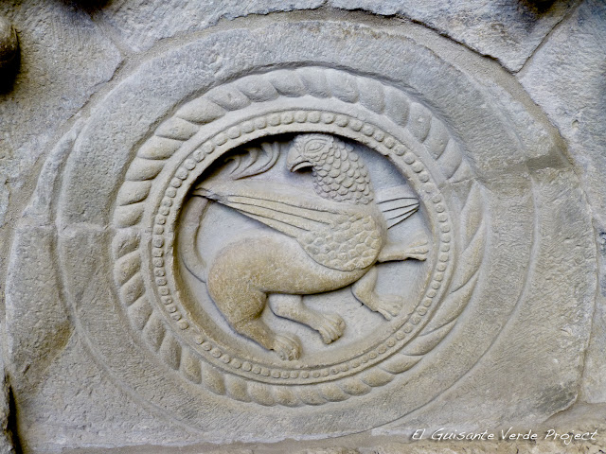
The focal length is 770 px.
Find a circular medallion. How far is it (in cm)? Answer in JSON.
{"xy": [295, 235], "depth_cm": 93.7}
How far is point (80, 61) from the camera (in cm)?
86.3
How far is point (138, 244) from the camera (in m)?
0.911
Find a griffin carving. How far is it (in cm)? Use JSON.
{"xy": [305, 243], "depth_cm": 93.7}
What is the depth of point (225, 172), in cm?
93.0
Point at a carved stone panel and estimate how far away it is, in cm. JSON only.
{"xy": [314, 234], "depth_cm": 93.5}
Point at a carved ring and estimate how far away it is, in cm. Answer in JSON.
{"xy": [269, 119], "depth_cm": 88.4}
